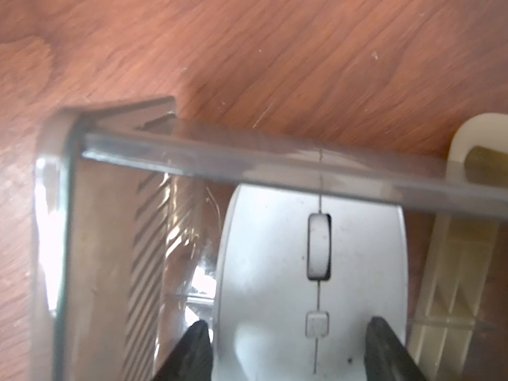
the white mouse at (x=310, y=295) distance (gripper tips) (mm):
15
